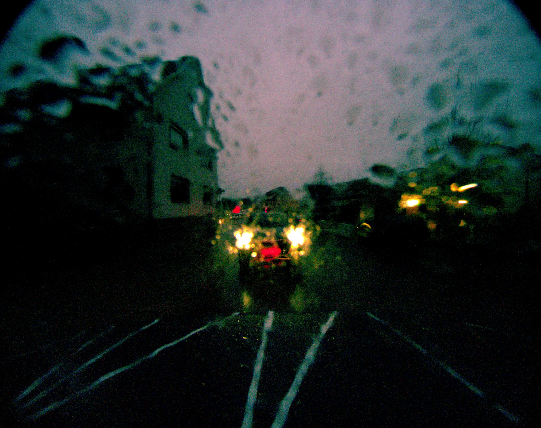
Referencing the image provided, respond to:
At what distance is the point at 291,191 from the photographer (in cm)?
7443

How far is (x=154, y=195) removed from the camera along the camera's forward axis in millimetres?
8378

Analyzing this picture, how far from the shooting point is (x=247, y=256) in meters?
5.09

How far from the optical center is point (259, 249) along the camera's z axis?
17.1 ft

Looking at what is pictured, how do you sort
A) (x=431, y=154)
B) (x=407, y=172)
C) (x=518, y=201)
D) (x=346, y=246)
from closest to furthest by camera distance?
(x=431, y=154)
(x=346, y=246)
(x=518, y=201)
(x=407, y=172)

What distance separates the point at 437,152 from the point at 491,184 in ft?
71.1

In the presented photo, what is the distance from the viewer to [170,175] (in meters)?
9.59

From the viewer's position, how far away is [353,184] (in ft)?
169

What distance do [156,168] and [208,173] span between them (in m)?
6.18

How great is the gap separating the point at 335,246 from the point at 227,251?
545 cm

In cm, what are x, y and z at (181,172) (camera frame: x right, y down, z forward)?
(-500, -241, 1050)

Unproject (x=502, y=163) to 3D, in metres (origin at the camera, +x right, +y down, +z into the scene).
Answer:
(23.23, -5.28, 19.10)

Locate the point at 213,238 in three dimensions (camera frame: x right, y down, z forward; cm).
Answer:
(-390, 149, 1268)

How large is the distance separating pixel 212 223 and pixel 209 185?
116 inches

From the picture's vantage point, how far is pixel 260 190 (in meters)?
47.2

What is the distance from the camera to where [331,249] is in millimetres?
8721

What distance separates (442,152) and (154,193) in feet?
38.6

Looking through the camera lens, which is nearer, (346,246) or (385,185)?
(346,246)

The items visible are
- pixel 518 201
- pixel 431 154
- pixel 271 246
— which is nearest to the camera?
pixel 271 246

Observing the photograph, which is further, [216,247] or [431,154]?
[216,247]

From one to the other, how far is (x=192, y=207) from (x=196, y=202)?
31.2 inches

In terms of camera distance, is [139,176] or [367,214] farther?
[367,214]

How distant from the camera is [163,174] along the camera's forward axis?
8917mm
